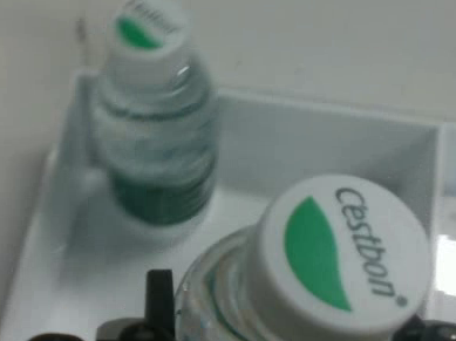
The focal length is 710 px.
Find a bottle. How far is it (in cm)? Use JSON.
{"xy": [152, 95], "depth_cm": 28.1}
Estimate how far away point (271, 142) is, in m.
0.41
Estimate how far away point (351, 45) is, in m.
0.47
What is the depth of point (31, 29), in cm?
48.9
